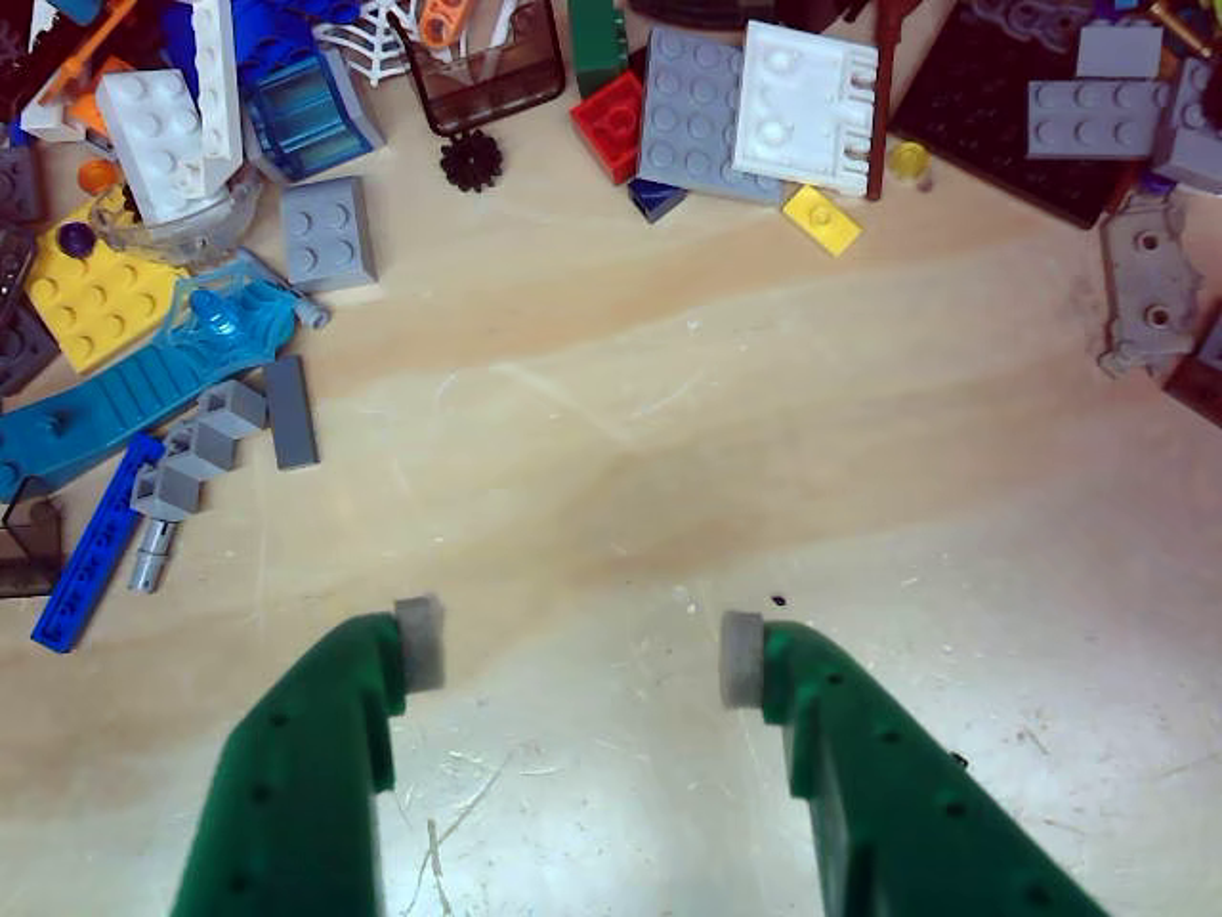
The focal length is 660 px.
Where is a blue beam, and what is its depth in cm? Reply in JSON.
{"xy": [96, 543], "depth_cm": 14.3}
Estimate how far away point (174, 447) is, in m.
0.14
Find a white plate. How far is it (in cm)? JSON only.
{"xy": [804, 106], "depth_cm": 14.3}
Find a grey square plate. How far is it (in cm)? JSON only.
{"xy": [329, 234], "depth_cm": 14.6}
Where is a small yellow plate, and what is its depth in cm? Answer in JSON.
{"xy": [823, 218], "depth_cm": 14.7}
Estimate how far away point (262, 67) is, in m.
0.14
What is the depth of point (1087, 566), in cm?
13.8
